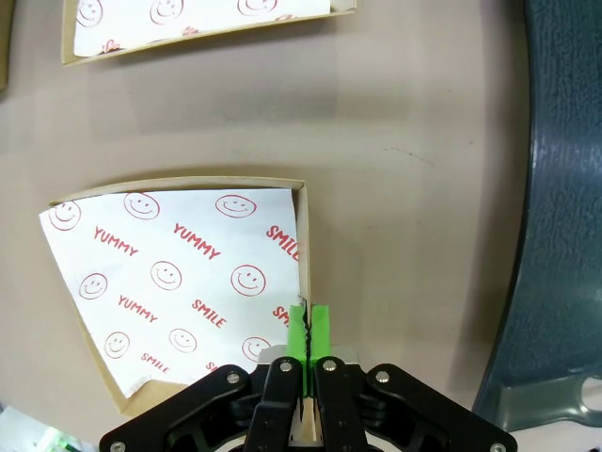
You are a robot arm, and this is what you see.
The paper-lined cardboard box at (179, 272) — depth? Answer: 16.0 centimetres
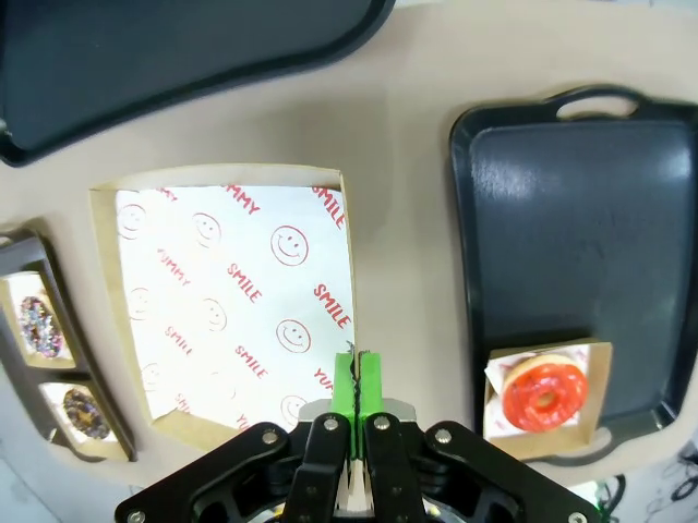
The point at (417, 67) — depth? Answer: 30.2 centimetres
